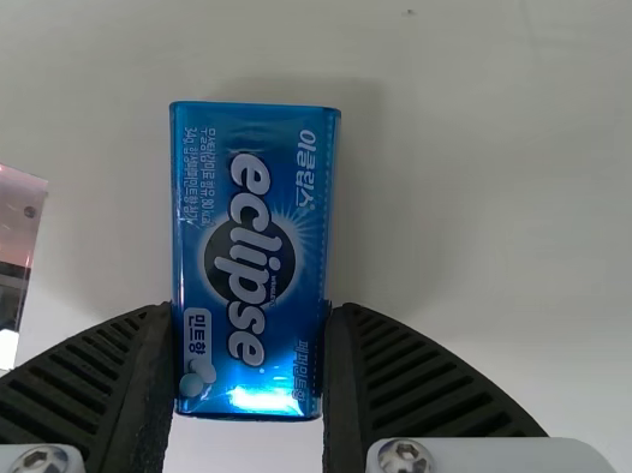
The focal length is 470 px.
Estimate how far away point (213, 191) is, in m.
0.108
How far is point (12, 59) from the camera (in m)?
0.122
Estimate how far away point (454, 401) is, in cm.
8.0
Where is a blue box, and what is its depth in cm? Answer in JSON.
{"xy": [252, 165], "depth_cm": 10.7}
